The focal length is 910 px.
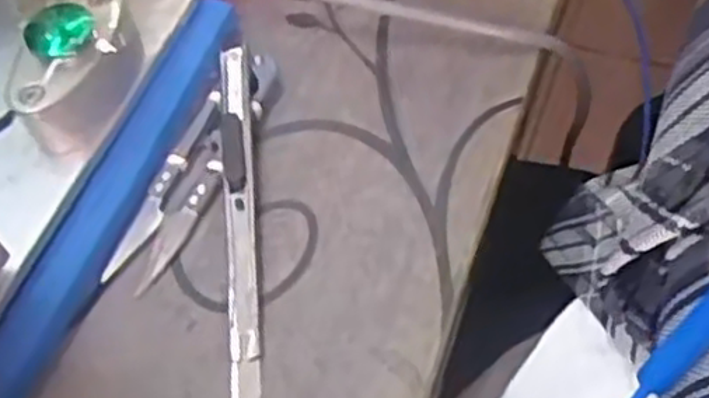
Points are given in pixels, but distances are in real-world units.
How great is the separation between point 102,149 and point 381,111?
0.332 ft

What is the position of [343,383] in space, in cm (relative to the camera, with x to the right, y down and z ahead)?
(-0.3, 5.9, 29.0)

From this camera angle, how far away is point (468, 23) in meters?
0.350

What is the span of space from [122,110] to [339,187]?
8.2 cm

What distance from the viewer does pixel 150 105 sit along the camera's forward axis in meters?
0.334

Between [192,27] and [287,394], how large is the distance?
14.8 centimetres

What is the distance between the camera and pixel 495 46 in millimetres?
353

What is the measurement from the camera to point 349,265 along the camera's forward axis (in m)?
0.311

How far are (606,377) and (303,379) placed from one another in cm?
9.7

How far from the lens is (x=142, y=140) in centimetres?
33.1

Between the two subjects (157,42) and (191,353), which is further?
(157,42)

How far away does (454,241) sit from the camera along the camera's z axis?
0.311m

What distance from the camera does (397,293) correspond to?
0.304 metres

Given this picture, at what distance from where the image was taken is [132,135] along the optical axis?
1.079ft

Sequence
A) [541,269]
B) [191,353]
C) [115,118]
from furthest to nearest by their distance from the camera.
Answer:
[541,269] > [115,118] > [191,353]

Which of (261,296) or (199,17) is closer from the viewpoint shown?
(261,296)

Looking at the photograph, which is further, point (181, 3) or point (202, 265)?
point (181, 3)

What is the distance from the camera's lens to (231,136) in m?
0.327

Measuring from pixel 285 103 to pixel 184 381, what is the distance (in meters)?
0.113

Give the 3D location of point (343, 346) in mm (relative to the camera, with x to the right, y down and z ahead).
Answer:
(-3, 48, 296)

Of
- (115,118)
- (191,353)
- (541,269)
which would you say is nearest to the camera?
(191,353)

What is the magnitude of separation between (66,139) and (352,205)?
0.331ft

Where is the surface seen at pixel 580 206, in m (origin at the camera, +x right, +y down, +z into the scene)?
(0.085, 0.003, 0.338)
